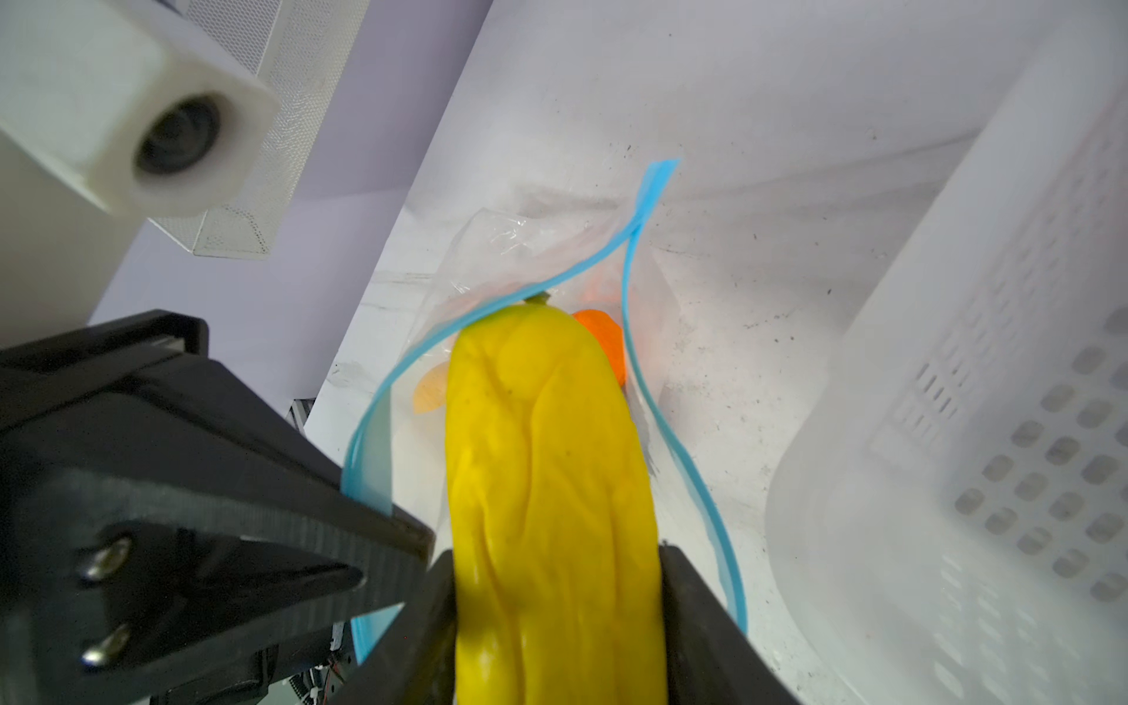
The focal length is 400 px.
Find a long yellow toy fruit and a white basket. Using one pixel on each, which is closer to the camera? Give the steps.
Long yellow toy fruit: at (558, 571), depth ≈ 7.2 cm
White basket: at (949, 495), depth ≈ 16.6 cm
Depths: 7.2 < 16.6
Answer: long yellow toy fruit
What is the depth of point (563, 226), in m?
0.329
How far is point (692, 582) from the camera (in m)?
0.078
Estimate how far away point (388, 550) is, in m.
0.098
